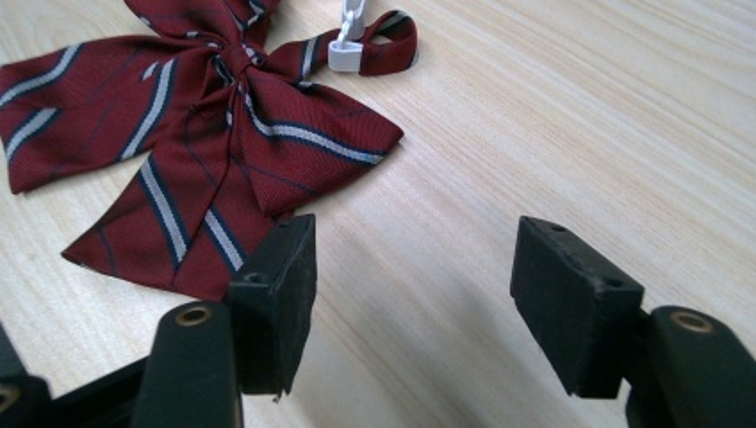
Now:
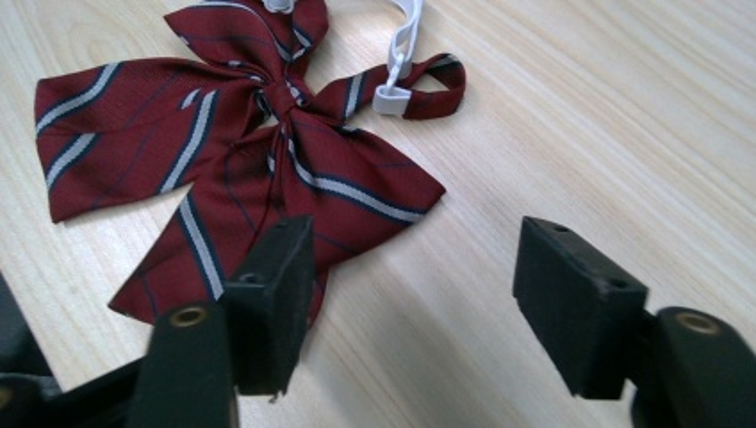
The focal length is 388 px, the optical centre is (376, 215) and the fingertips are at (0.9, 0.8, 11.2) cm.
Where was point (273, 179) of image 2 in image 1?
[231, 132]
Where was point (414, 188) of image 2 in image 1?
[372, 132]
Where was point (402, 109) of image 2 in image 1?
[357, 66]
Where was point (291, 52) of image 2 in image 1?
[246, 21]
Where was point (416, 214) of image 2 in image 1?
[375, 156]
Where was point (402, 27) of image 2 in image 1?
out of view
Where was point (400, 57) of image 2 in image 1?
[350, 14]
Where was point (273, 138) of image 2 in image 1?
[230, 94]
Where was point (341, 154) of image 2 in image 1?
[297, 104]
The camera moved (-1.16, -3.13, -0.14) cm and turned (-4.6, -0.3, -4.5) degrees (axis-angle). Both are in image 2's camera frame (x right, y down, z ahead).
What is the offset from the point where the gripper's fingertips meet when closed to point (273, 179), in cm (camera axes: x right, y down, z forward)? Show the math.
Same point in image 1: (231, 132)
Lens distortion: small
Without the rotation = (231, 132) rotated by (4.6, 0.3, 4.5) degrees = (238, 88)
Parallax in y = 88 - 179 = -91 px
Pixels from centre = 88 - 215 = -127 px
Depth = (focal length * move down - pixels from centre * move ahead) / parallax = (388 * (-3.13) - (-127) * (-0.14)) / (-91) = (-1214.44 - 17.78) / (-91) = -1232.22 / (-91) = 13.5 cm
Right of the camera = (x - centre x) * depth / focal length = (273 - 376) * 13.5 / 388 = -3.6 cm
Down from the camera = (y - centre y) * depth / focal length = (179 - 215) * 13.5 / 388 = -1.3 cm
Offset = (right, down, depth) - fingertips = (-3.6, -1.3, 13.5) - (0.9, 0.8, 11.2) = (-4.5, -2.1, 2.3) cm
Is that point where the fingertips would close? no
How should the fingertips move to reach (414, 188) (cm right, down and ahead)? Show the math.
Same point in image 1: (372, 132)
Lens distortion: small
Without the rotation = (372, 132) rotated by (4.6, 0.3, 4.5) degrees = (382, 99)
Parallax in y = 99 - 188 = -89 px
Pixels from centre = 99 - 215 = -116 px
Depth = (focal length * move down - pixels from centre * move ahead) / parallax = (388 * (-3.13) - (-116) * (-0.14)) / (-89) = (-1214.44 - 16.24) / (-89) = -1230.68 / (-89) = 13.8 cm
Right of the camera = (x - centre x) * depth / focal length = (414 - 376) * 13.8 / 388 = 1.4 cm
Down from the camera = (y - centre y) * depth / focal length = (188 - 215) * 13.8 / 388 = -1.0 cm
Offset = (right, down, depth) - fingertips = (1.4, -1.0, 13.8) - (0.9, 0.8, 11.2) = (0.5, -1.8, 2.6) cm
Is that point where the fingertips would close? no
